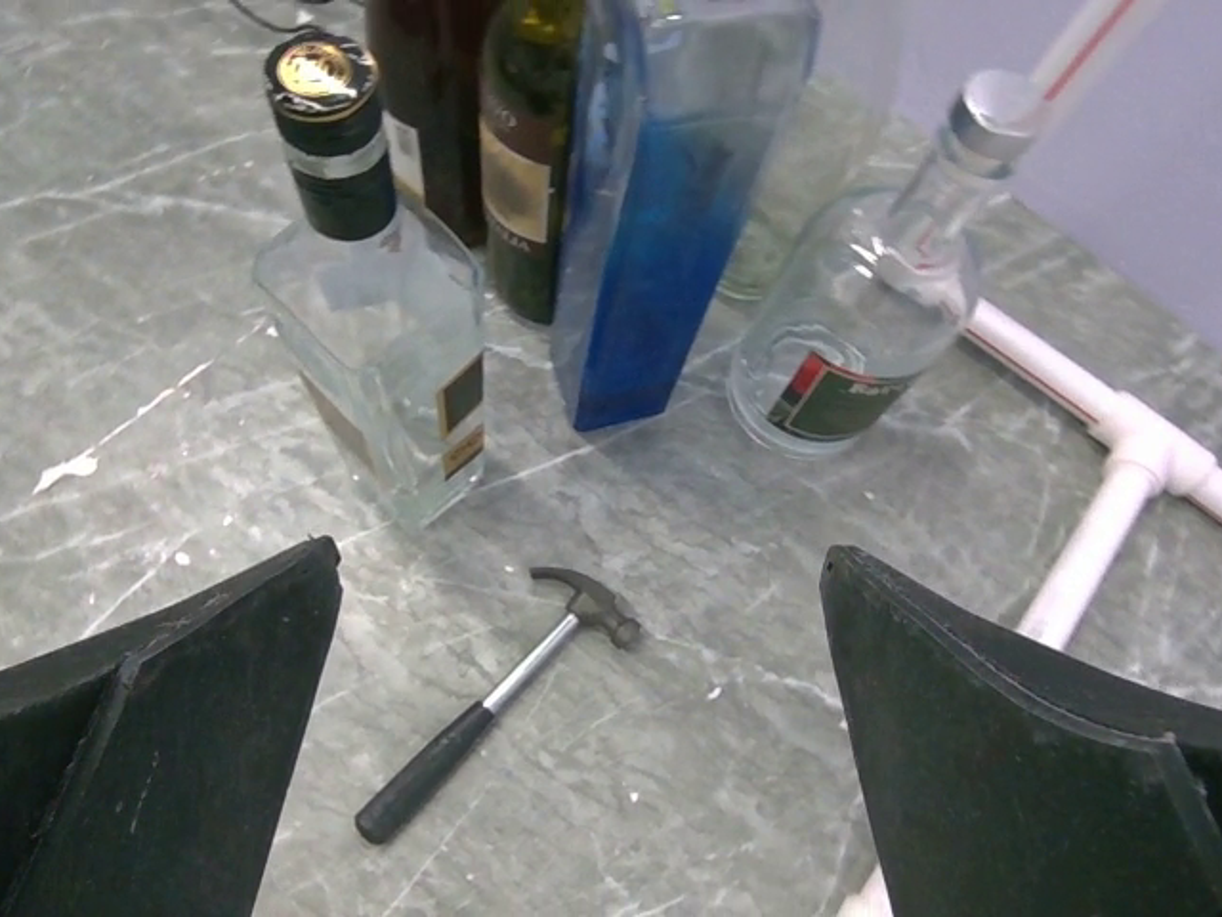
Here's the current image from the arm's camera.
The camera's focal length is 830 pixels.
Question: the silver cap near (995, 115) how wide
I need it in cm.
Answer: 3.0 centimeters

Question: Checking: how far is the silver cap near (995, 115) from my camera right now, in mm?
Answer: 294 millimeters

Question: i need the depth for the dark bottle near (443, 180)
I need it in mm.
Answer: 471 millimeters

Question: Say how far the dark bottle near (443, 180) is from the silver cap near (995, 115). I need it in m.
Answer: 0.294 meters

